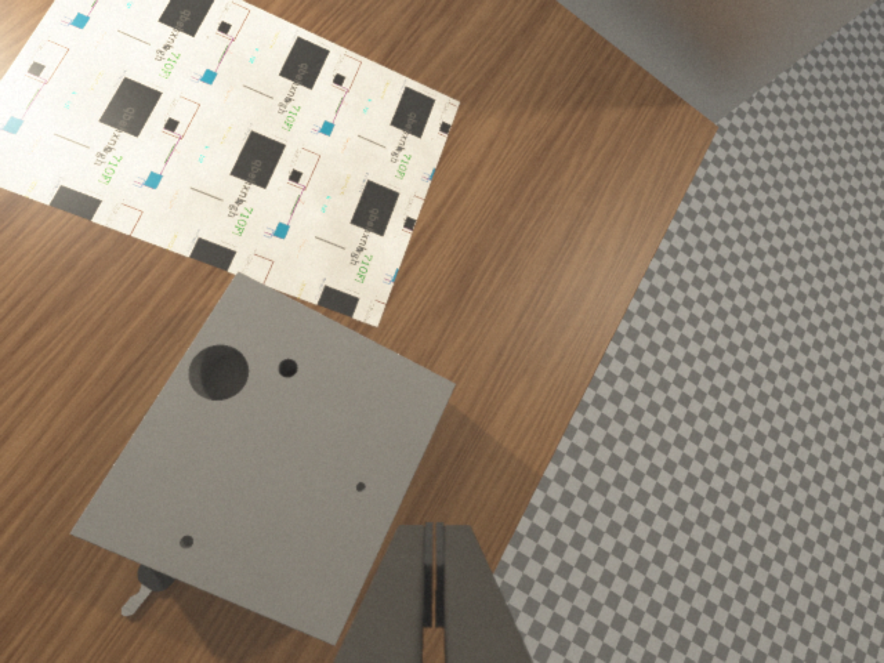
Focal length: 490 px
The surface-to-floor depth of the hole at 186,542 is 6 mm.
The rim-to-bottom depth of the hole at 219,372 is 39 mm.
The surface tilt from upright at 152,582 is 88 deg.
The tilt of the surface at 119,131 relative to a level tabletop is 0 deg.
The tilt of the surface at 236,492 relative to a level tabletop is 0 deg.
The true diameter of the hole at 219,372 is 32 mm.
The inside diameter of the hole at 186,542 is 7 mm.
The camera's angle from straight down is 17 deg.
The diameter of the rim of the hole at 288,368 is 11 mm.
